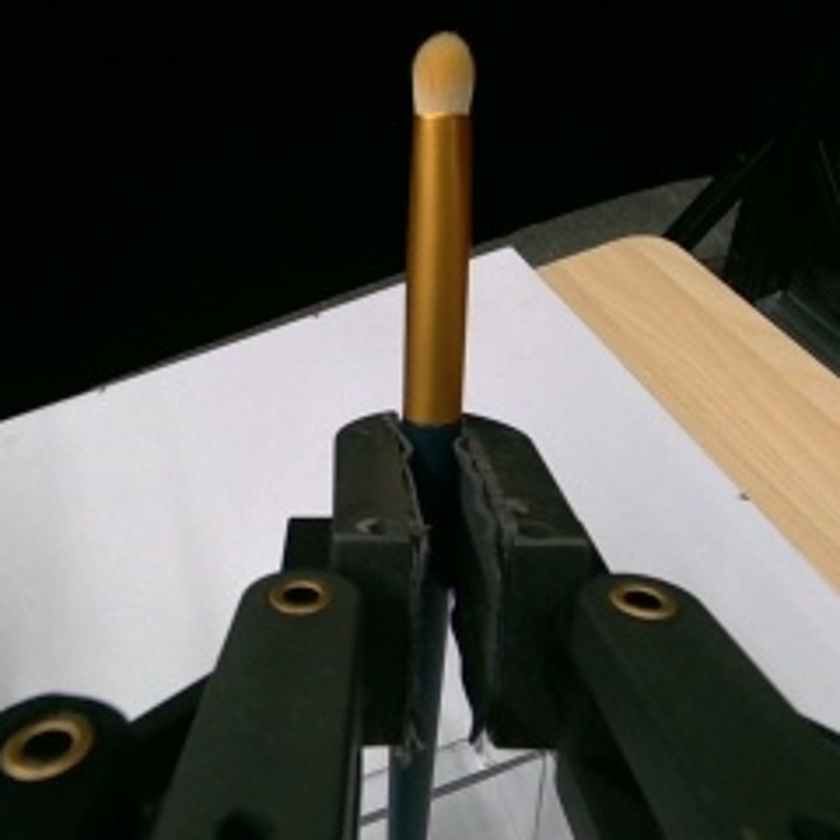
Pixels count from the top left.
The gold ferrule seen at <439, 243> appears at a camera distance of 9 centimeters.
